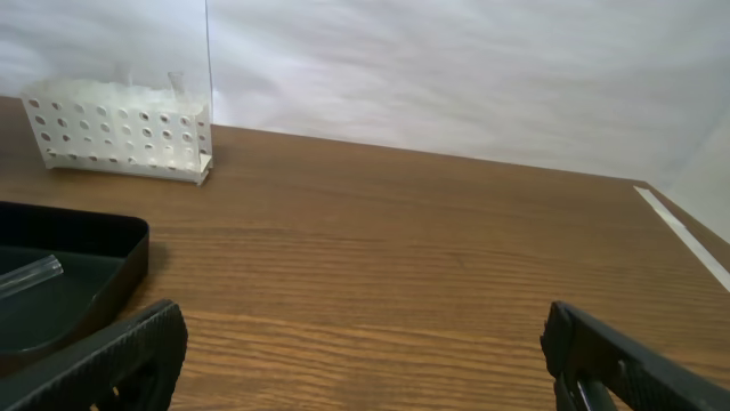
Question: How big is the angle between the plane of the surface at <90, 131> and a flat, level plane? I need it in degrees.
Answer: 89°.

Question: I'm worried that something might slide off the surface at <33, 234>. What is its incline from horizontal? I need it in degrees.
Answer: 84°.

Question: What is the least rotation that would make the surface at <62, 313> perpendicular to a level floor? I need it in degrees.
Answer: 89°.

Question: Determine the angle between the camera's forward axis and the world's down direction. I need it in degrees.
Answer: 58°.

